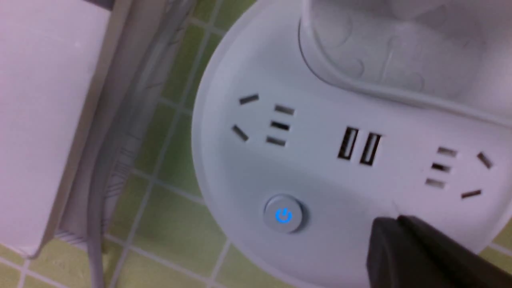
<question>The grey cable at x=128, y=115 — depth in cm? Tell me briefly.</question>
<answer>About 17.0 cm from the camera.</answer>
